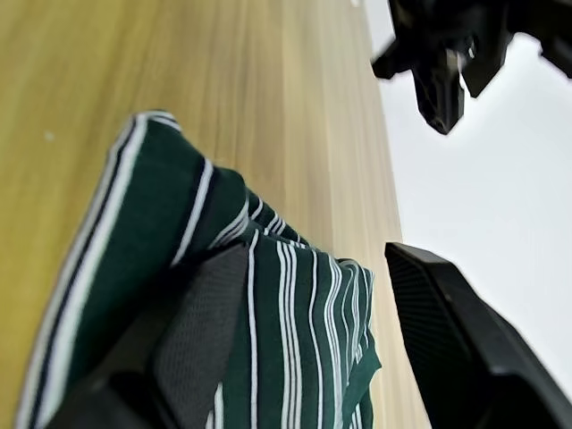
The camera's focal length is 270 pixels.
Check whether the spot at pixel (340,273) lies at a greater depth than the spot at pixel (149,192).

yes

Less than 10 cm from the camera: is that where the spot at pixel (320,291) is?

no

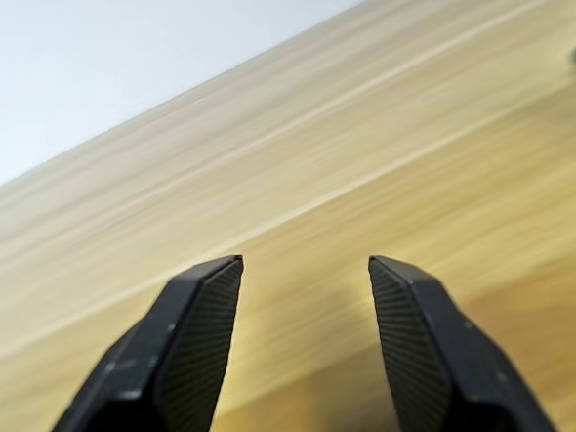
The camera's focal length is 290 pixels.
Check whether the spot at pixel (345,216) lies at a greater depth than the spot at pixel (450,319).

yes

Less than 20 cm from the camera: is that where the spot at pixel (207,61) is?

no

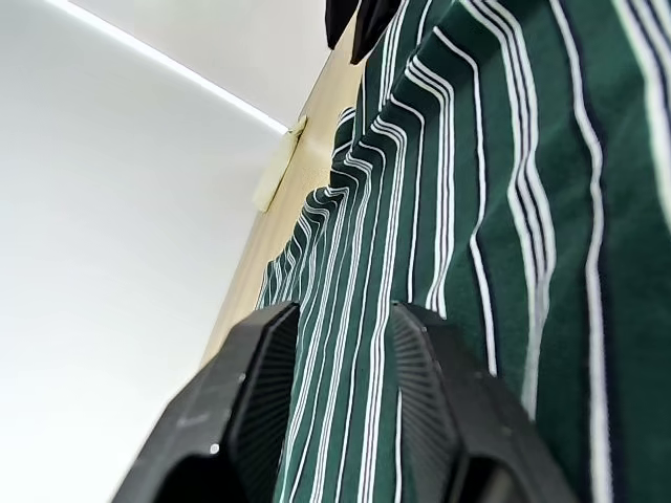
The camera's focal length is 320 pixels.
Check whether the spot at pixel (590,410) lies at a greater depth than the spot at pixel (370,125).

no

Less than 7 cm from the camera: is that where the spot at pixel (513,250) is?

no

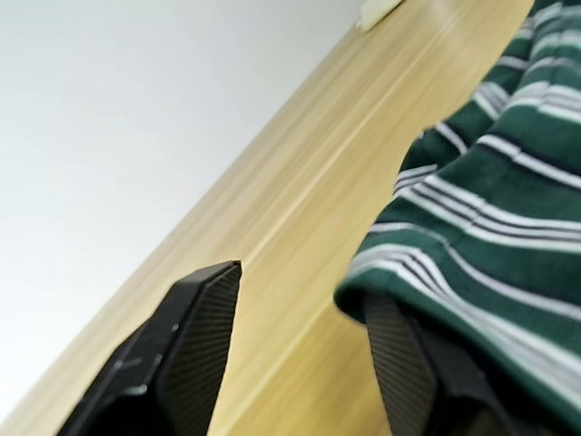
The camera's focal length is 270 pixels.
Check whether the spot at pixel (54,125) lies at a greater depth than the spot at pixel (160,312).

yes

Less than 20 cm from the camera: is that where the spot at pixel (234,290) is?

yes

